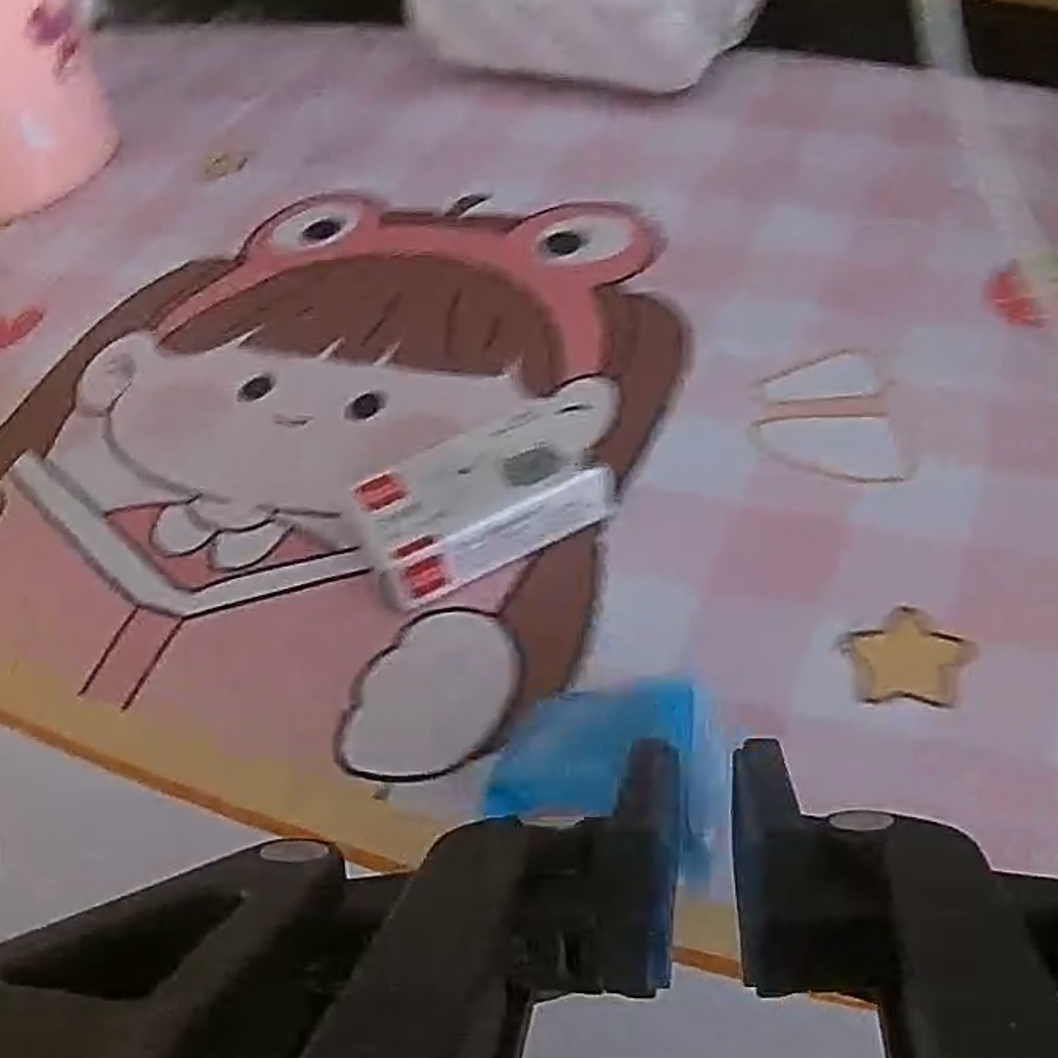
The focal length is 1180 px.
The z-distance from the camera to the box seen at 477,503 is 24.9 cm.
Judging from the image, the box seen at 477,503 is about 5.0 cm long.
